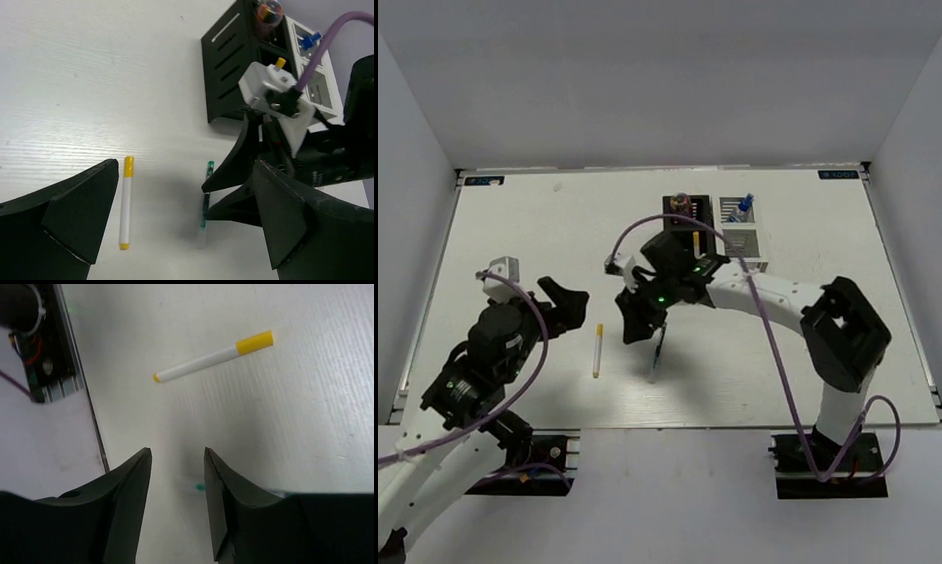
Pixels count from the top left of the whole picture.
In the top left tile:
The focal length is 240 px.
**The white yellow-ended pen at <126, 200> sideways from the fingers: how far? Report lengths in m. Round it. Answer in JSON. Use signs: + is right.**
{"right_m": -0.09}

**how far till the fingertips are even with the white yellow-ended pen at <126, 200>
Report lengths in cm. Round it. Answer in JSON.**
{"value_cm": 6}

